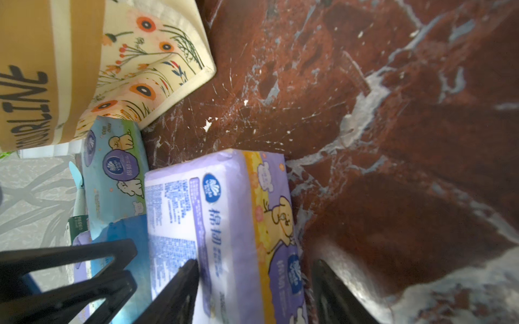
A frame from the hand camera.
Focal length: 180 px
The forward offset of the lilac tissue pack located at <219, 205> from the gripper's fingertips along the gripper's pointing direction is 0.006 m.
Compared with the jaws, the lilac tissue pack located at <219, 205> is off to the left.
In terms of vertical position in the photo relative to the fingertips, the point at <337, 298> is further down.
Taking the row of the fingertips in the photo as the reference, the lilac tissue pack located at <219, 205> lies above it.
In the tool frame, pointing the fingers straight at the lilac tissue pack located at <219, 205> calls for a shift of 0.017 m left and 0.033 m up.
